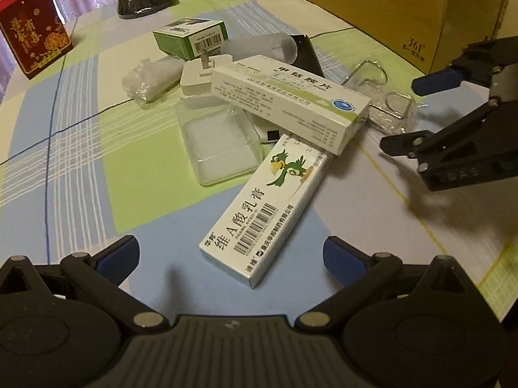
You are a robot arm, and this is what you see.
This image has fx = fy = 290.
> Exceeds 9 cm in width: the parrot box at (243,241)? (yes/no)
No
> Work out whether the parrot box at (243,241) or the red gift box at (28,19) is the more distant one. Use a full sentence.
Of the parrot box at (243,241) and the red gift box at (28,19), the camera is farther from the red gift box.
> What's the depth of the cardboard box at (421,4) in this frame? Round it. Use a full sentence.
From the viewpoint of this photo, the cardboard box at (421,4) is 23 cm away.
